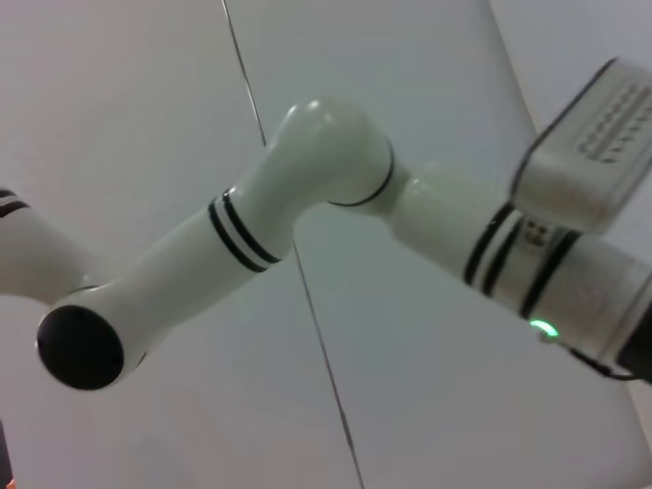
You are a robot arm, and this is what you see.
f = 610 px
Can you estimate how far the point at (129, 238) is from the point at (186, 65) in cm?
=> They're about 25.6 centimetres apart.
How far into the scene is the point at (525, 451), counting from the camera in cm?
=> Its depth is about 89.4 centimetres.
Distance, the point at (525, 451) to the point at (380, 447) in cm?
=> Looks like 21.6 centimetres.
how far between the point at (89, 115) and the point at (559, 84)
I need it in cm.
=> I get 66.9 centimetres.
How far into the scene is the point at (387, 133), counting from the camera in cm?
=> 92.8 centimetres, roughly.
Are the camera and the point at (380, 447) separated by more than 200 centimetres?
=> no
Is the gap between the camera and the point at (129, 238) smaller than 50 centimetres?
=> no
